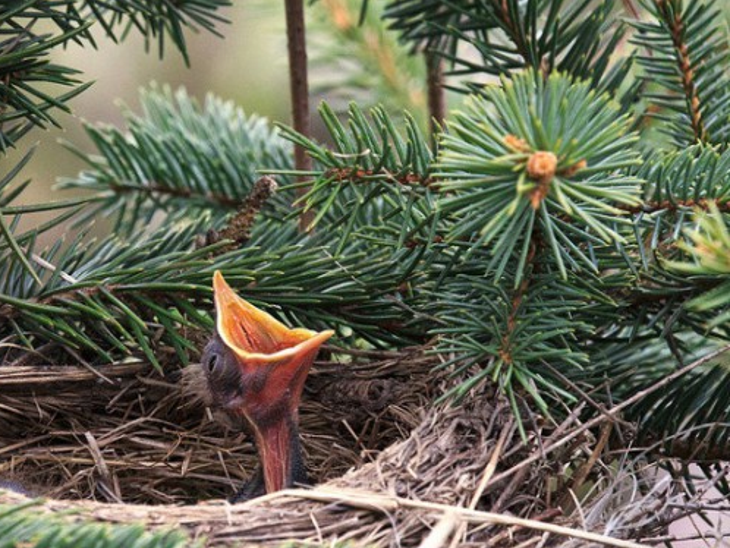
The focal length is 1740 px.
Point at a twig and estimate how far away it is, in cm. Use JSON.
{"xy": [468, 515], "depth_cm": 34.5}
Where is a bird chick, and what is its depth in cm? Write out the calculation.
Location: (260, 386)
Endpoints: (219, 274), (280, 488)
Apparent span = sqrt((280 - 219)^2 + (488 - 274)^2) = 223 px
Actual span ≈ 5.5 cm
Distance = focal length * actual span / apparent span = 1740 * 5.5 / 223 = 42.9 cm
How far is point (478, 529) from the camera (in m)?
0.35
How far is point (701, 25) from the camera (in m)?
0.42
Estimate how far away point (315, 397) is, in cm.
46.6
